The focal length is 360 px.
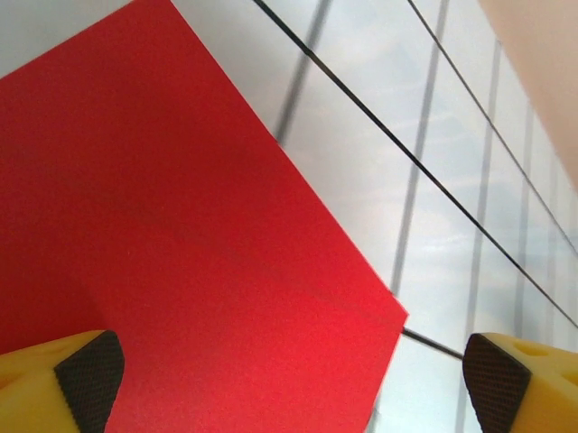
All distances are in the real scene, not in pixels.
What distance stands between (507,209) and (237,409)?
0.303 metres

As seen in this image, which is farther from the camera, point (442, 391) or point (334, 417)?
point (442, 391)

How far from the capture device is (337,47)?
6.91 inches

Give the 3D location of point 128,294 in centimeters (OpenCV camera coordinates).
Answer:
(-4.6, 2.2, 10.3)

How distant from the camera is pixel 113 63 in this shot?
10.5 centimetres

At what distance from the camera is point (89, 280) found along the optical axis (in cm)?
9.7

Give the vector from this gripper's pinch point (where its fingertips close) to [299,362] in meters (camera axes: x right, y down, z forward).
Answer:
(0.003, 0.024, 0.051)

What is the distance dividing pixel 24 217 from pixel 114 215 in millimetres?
21

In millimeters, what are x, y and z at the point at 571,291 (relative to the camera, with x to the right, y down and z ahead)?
(371, 96, 462)

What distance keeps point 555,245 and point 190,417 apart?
47.8cm

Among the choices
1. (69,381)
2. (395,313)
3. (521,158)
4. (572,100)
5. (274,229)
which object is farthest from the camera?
(572,100)

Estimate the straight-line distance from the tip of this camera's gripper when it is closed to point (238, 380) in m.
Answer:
0.043

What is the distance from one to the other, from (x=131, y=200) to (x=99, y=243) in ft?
0.050

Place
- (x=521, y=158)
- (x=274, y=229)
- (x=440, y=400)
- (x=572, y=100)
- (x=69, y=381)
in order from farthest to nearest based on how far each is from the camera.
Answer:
(x=572, y=100)
(x=521, y=158)
(x=440, y=400)
(x=274, y=229)
(x=69, y=381)

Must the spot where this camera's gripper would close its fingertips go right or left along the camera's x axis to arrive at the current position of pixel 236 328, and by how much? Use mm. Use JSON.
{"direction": "left", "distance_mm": 20}

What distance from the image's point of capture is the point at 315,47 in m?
0.165

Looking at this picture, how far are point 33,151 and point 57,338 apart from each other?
49 mm

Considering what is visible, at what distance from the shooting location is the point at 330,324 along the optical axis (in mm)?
158

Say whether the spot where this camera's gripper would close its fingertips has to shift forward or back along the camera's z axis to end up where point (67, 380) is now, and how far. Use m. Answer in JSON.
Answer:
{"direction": "back", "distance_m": 0.020}

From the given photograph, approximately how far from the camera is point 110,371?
0.090m

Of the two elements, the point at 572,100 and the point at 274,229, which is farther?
the point at 572,100

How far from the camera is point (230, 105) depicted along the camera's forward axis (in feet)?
0.431

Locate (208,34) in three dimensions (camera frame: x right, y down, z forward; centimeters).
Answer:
(-2.8, -6.6, 12.7)

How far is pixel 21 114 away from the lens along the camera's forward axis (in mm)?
90

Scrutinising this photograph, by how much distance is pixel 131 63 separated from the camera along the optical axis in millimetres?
108

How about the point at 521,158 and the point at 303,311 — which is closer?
the point at 303,311

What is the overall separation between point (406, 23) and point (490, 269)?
197mm
